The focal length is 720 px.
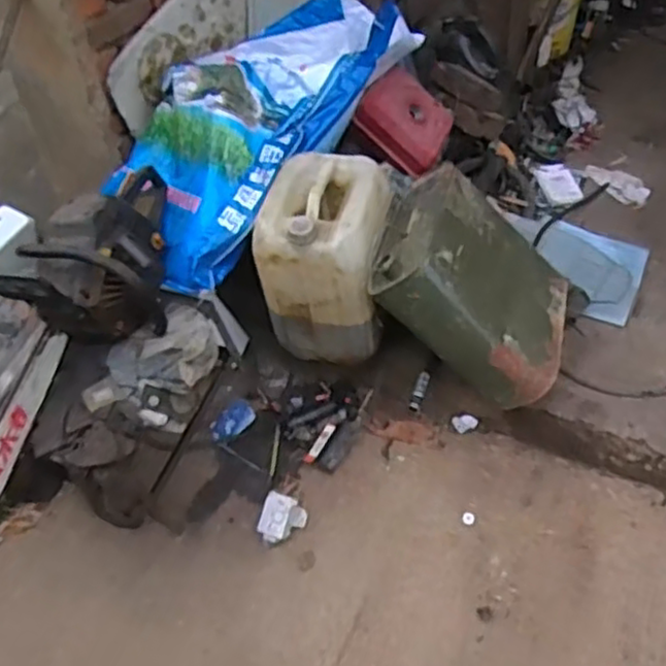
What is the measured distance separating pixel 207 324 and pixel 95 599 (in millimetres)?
644

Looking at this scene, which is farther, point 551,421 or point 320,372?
point 320,372

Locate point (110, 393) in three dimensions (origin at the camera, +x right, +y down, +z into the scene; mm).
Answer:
(-413, 112, 1333)

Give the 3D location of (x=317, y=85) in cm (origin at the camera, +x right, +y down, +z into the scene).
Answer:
(-3.5, -54.9, 156.4)

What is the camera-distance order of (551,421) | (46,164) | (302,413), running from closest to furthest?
(551,421) → (302,413) → (46,164)

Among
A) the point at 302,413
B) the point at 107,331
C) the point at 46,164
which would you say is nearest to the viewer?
the point at 107,331

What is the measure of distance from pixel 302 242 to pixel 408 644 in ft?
2.526

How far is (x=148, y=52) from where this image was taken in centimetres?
157.5

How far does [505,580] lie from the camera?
1403mm

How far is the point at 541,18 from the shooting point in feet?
6.694

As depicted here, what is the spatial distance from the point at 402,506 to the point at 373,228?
1.934 ft

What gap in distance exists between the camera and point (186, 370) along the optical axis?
51.64 inches

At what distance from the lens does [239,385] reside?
170.1 cm

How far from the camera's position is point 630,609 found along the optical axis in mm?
1342

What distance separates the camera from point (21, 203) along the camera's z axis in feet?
6.726

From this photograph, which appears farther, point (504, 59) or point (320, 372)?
point (504, 59)

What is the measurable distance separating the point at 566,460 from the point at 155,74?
124.5 cm

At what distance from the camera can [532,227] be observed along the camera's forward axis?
70.64 inches

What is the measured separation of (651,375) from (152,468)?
1.050 metres

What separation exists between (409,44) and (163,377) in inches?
37.11

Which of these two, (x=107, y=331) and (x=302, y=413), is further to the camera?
(x=302, y=413)

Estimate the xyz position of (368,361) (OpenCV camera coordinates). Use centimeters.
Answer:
(7.8, 6.2, 159.5)

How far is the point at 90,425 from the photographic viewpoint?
4.207ft
